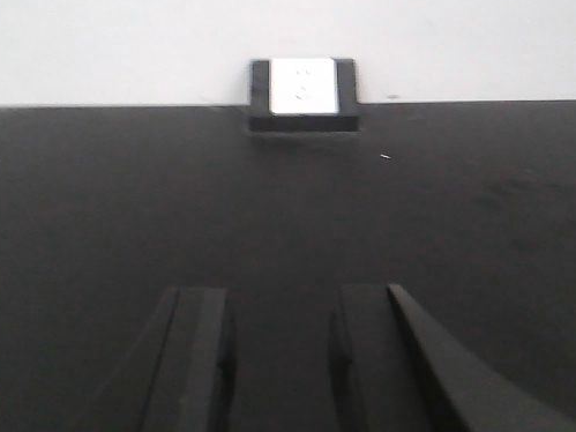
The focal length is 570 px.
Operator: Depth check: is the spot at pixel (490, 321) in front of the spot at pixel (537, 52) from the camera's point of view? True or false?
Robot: true
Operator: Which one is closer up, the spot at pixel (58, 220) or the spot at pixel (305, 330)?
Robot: spot at pixel (305, 330)
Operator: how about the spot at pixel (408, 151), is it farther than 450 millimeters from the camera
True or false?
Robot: true
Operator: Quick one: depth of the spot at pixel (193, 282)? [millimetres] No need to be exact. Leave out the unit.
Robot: 521
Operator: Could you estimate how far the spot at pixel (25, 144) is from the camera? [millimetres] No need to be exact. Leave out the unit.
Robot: 736
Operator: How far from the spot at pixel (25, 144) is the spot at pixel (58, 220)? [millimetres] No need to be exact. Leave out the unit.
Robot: 192
